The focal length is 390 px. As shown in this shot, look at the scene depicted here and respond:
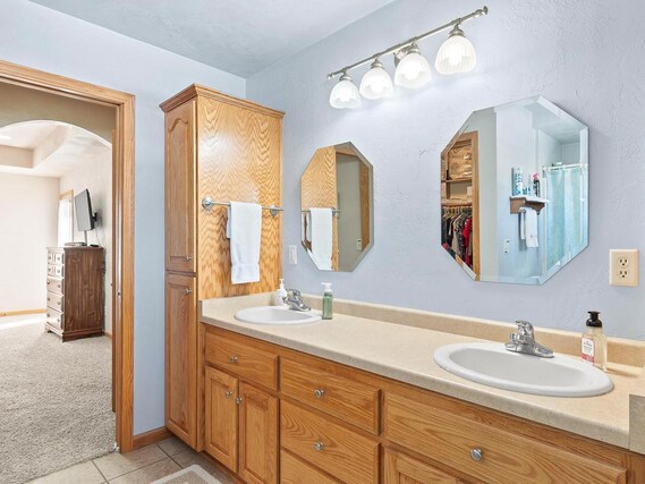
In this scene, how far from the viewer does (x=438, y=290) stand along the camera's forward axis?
173 centimetres

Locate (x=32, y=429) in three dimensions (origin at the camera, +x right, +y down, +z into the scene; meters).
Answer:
(-1.87, 1.21, 2.60)

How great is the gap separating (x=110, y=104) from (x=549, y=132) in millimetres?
2295

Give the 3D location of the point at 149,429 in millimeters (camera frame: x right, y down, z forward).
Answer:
(-1043, 1128, 2411)

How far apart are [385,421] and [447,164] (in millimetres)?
1066

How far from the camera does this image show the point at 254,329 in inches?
69.1

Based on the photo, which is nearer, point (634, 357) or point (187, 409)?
point (634, 357)

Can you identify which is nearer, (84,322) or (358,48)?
(358,48)

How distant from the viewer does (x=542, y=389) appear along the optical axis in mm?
963

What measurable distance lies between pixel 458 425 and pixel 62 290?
209 inches

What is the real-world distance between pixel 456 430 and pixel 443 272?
764 mm

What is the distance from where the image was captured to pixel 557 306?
1.38 metres

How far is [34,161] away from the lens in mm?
6106

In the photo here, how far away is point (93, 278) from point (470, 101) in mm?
5152

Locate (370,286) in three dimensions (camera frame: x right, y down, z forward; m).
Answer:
(0.25, 0.23, 2.01)

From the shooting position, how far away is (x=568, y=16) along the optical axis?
1.35m

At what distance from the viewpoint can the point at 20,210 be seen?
22.0 ft

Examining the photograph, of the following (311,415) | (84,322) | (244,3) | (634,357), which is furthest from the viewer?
(84,322)

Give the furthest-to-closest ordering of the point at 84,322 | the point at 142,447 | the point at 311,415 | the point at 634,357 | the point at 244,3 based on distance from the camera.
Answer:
the point at 84,322 → the point at 142,447 → the point at 244,3 → the point at 311,415 → the point at 634,357

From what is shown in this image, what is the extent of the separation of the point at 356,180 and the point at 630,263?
4.08 feet

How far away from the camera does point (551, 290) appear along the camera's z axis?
1.39 m

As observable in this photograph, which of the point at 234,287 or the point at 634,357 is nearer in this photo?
the point at 634,357

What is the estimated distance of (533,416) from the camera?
35.9 inches
